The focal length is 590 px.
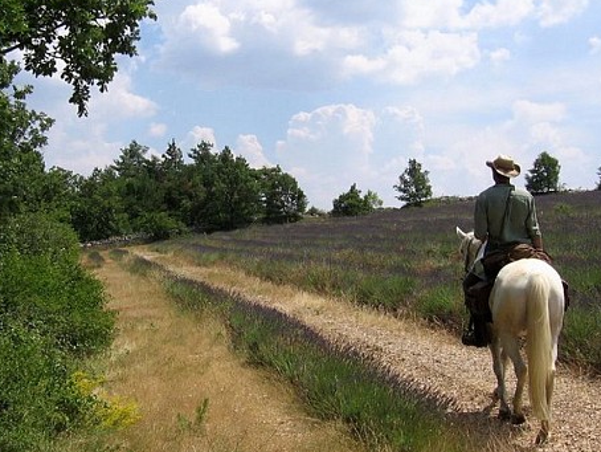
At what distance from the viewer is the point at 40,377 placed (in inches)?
229

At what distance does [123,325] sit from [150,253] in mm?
28384

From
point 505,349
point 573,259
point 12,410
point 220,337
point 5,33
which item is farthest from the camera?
point 573,259

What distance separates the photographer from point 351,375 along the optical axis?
6.53m

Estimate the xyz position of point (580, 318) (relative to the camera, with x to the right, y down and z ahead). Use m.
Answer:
(3.76, 1.24, 8.34)

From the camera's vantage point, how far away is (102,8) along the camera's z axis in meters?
5.31

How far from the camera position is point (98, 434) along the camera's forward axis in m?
5.65

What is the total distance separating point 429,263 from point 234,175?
50894mm

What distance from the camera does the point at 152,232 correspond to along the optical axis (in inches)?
2335

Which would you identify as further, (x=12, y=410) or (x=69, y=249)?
(x=69, y=249)

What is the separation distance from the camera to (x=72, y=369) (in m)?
7.67

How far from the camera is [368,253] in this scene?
20.0 metres

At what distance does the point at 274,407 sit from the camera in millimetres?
6426

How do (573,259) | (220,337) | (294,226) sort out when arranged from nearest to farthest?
(220,337), (573,259), (294,226)

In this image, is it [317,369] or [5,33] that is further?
[317,369]

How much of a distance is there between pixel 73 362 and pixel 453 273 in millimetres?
8884

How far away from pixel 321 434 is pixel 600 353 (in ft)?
13.8

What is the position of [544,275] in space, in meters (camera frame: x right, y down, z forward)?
(2.29, 0.46, 5.79)

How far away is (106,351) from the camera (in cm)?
982

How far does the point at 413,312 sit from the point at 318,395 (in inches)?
225

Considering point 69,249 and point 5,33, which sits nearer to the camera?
point 5,33

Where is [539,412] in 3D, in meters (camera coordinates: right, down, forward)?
(2.15, 1.68, 5.58)

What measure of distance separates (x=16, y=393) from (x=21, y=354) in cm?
68
